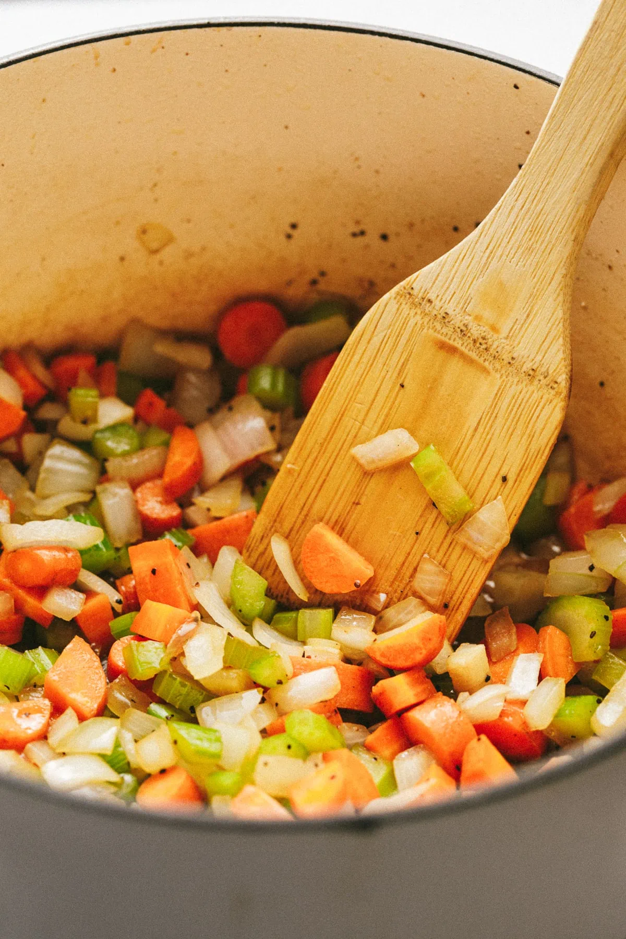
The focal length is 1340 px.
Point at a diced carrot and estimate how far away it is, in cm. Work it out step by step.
Position in the image: (440, 731)
Edges: (421, 703), (460, 774)
Apparent span = sqrt((460 - 421)^2 + (774 - 703)^2) = 81 px
Real span: about 2.1 cm
Distance from the camera = focal length * real span / apparent span = 1340 * 2.1 / 81 = 34.7 cm
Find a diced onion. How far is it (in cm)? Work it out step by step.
Position in the image: (386, 450)
Edges: (354, 458), (416, 441)
Apparent span = sqrt((416 - 354)^2 + (458 - 441)^2) = 64 px
Real span: about 1.8 cm
Distance from the camera = focal length * real span / apparent span = 1340 * 1.8 / 64 = 37.7 cm
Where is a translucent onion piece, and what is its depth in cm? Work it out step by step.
Position in the image: (308, 342)
Edges: (265, 360), (347, 325)
Apparent span = sqrt((347 - 265)^2 + (360 - 325)^2) = 89 px
Real span: about 3.1 cm
Distance from the camera = focal length * real span / apparent span = 1340 * 3.1 / 89 = 46.7 cm
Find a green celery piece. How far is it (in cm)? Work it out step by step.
Position in the image: (441, 484)
Edges: (420, 450), (462, 517)
Apparent span = sqrt((462 - 420)^2 + (517 - 450)^2) = 79 px
Real span: about 2.2 cm
Distance from the camera = focal length * real span / apparent span = 1340 * 2.2 / 79 = 37.3 cm
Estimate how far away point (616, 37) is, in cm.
34.9
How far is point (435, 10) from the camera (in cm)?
45.4
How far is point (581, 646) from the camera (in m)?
0.38
